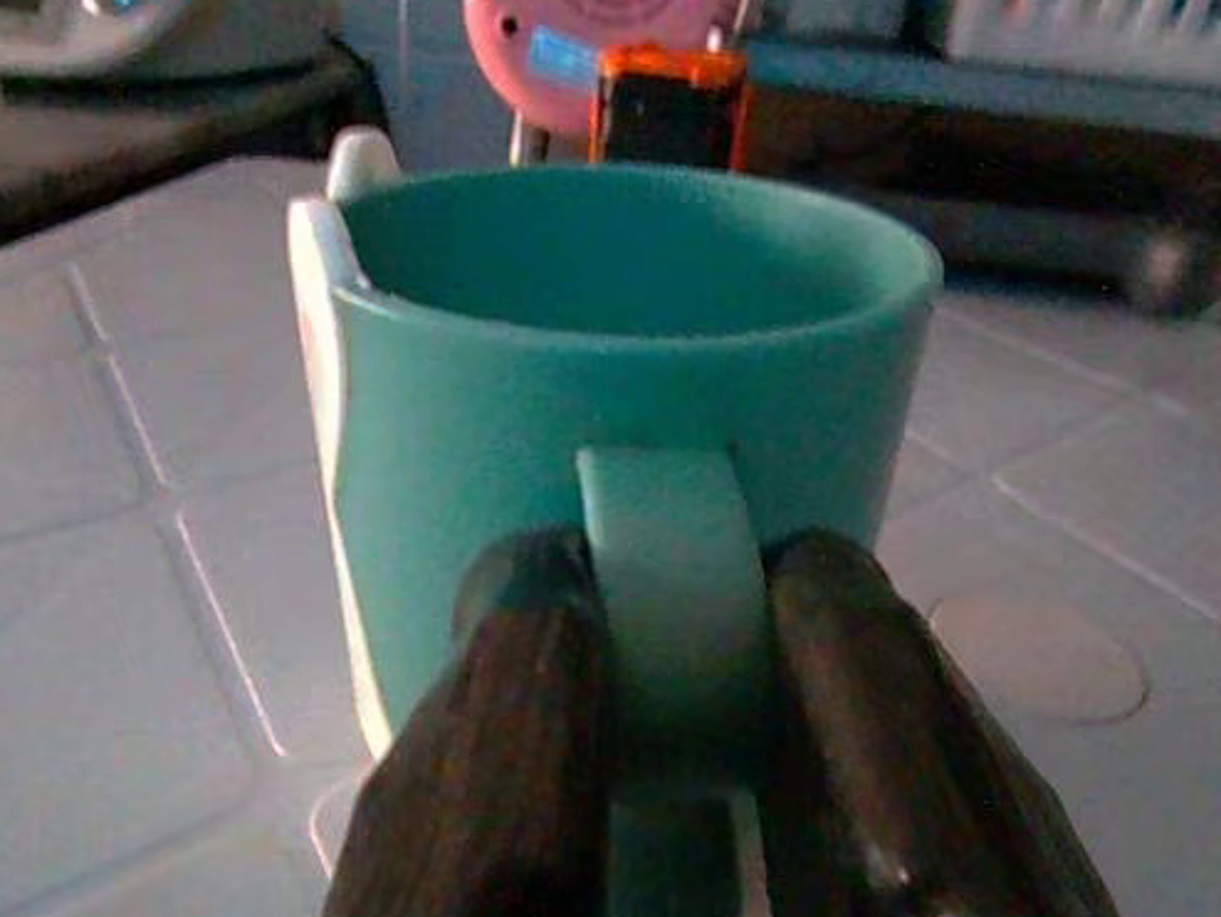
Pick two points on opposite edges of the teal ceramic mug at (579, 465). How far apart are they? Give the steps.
Actual size ≈ 6.9 cm
Endpoints: (317, 430), (880, 507)
Apparent size = √((880 − 317)² + (507 − 430)²) = 568 px
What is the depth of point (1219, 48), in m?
0.463
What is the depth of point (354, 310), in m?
0.105
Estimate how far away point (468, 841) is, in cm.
6.0
